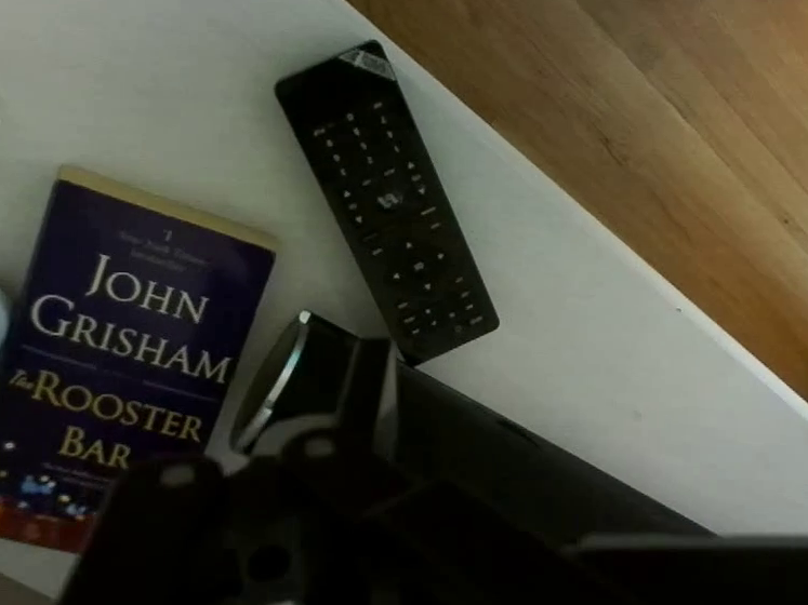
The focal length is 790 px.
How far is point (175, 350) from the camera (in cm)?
39.1
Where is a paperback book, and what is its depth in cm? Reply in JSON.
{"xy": [123, 349], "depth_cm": 38.6}
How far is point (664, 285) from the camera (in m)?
0.463
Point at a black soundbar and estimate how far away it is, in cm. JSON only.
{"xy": [500, 458], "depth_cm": 41.6}
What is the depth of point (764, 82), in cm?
110.8
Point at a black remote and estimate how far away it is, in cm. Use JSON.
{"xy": [387, 198], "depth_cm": 38.9}
